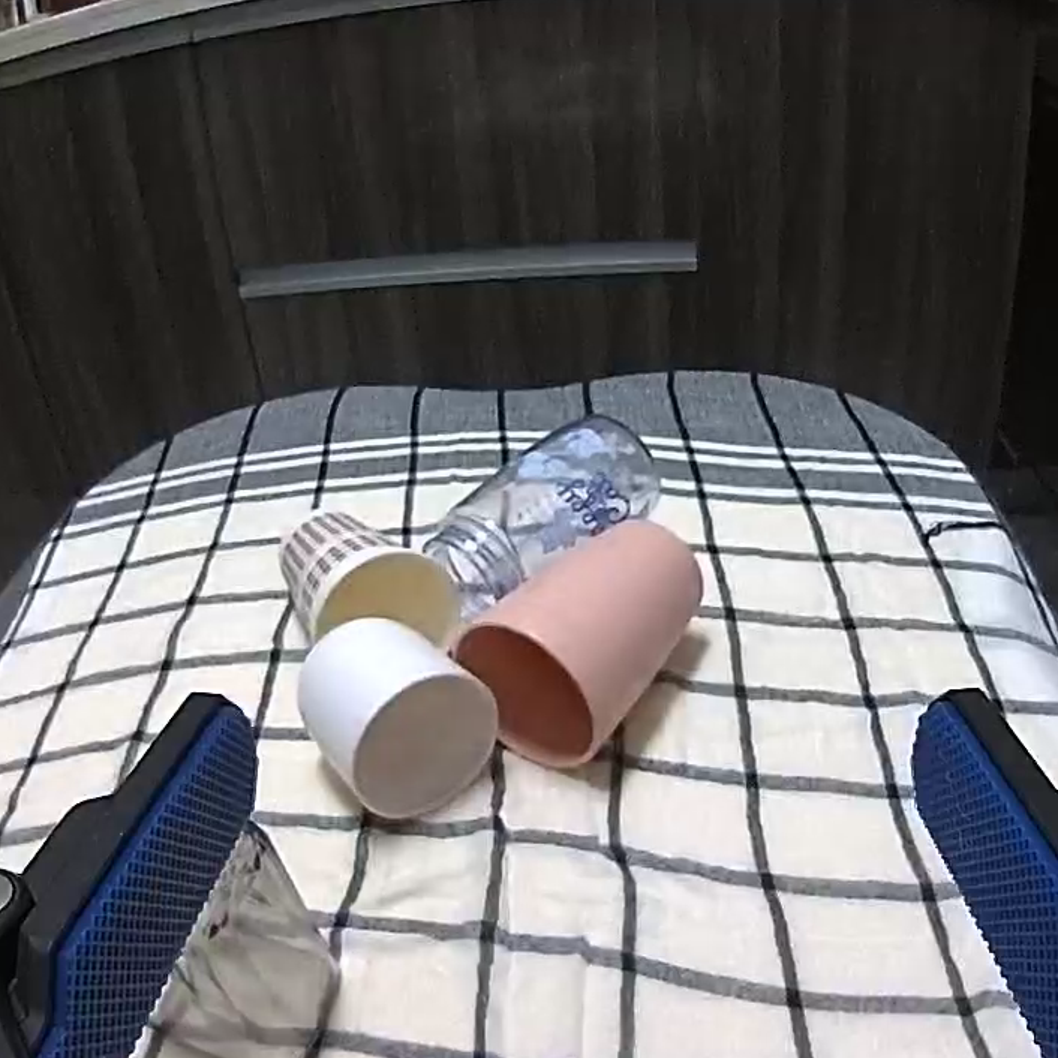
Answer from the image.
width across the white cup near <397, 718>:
9 cm.
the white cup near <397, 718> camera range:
33 cm.
